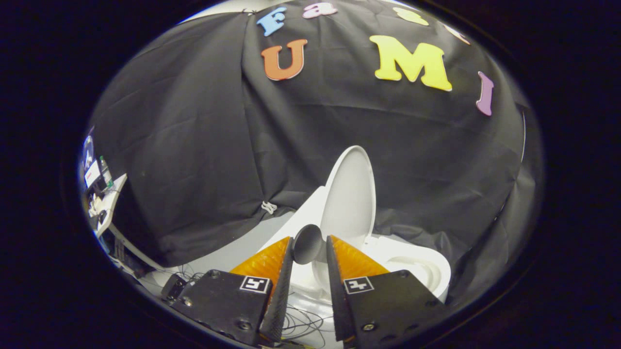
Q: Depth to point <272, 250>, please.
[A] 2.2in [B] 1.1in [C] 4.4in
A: C
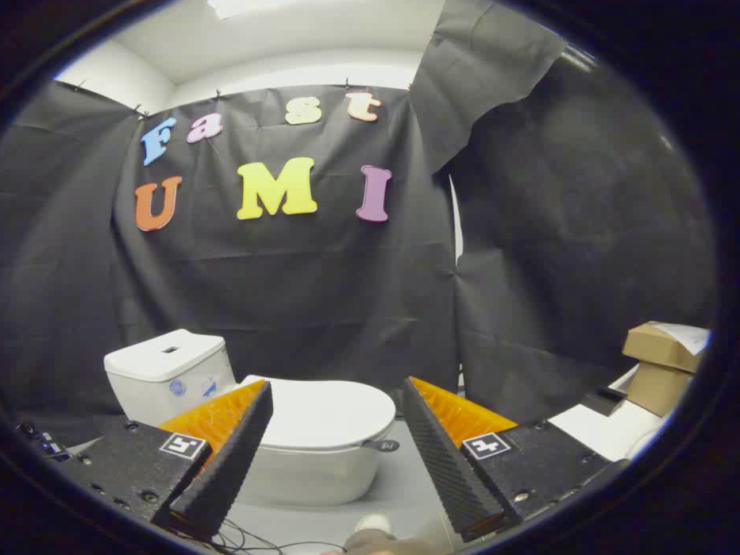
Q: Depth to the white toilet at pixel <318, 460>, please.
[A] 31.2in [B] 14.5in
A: B
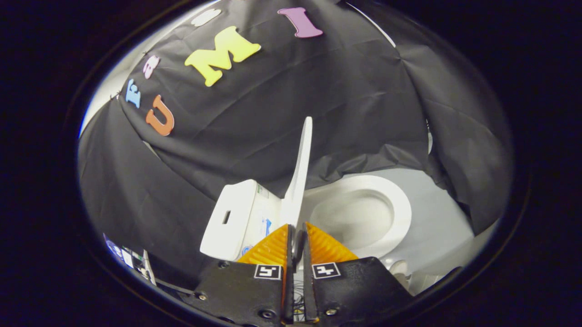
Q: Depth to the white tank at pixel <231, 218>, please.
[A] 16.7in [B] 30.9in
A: A
